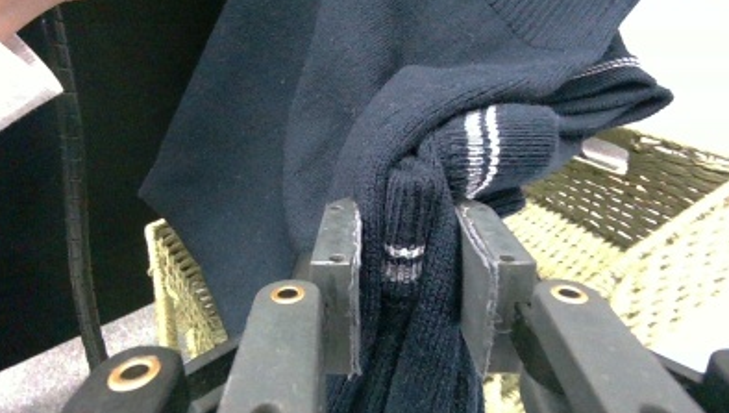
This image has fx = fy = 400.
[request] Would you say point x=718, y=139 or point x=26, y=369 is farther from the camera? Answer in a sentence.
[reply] Point x=26, y=369 is further away.
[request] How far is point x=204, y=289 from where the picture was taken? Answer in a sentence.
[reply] The camera is 0.387 m from point x=204, y=289.
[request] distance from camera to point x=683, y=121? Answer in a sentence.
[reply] The depth is 0.545 m.
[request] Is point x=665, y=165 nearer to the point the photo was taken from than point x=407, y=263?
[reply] Nope
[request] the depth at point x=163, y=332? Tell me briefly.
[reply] Somewhere near 0.242 m.
